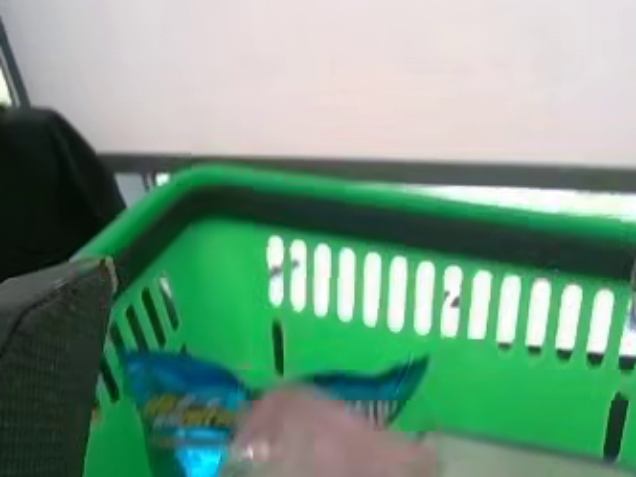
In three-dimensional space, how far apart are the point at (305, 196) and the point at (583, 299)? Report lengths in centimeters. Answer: Around 12.7 cm
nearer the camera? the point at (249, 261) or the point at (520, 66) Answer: The point at (249, 261)
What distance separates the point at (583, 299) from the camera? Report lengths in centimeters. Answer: Around 31.3 cm
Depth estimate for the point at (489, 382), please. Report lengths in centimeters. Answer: Around 34.7 cm
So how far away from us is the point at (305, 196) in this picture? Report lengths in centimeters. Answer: Around 34.2 cm
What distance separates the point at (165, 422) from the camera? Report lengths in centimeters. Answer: Around 32.4 cm
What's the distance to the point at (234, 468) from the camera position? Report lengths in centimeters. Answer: Around 26.7 cm
